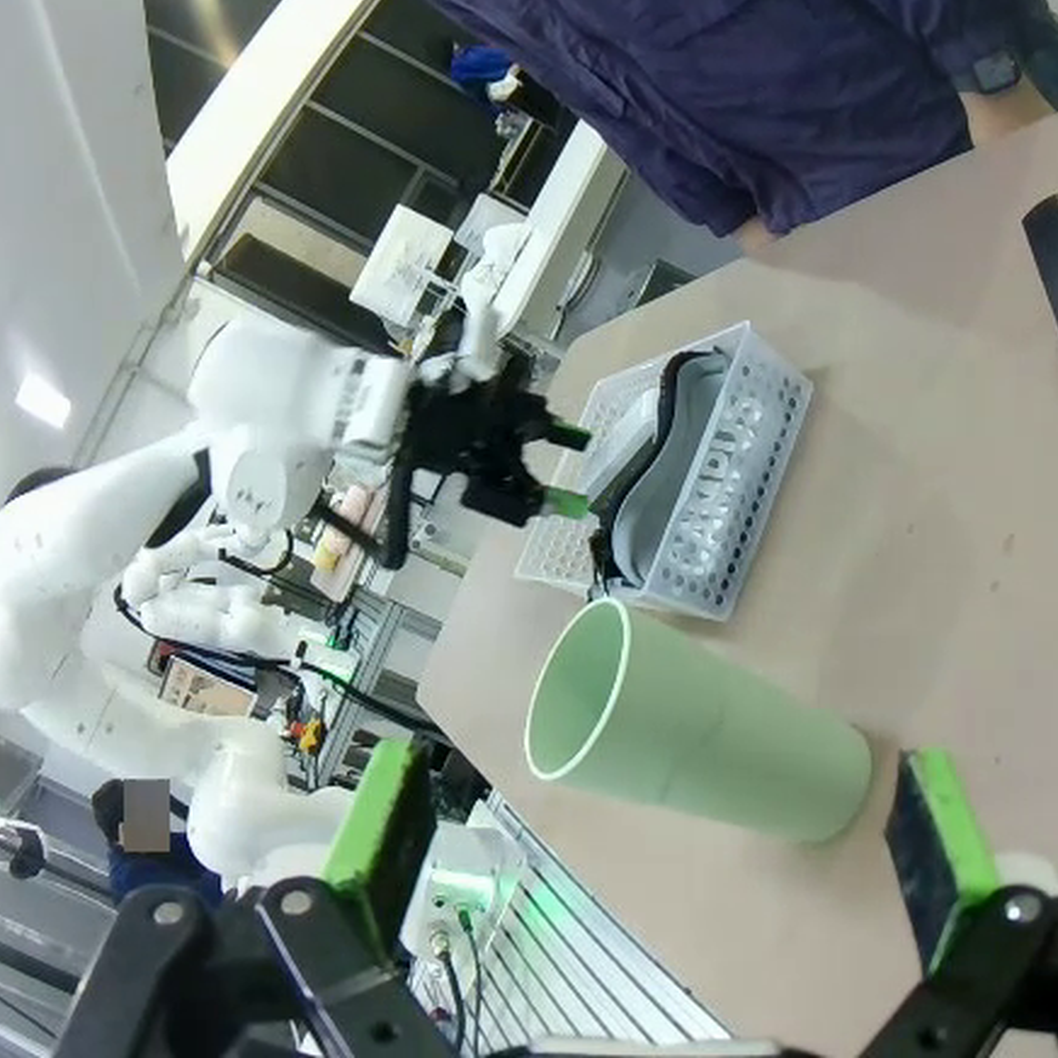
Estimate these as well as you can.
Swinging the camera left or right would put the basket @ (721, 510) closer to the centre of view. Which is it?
right
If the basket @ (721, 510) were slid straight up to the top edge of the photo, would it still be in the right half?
yes
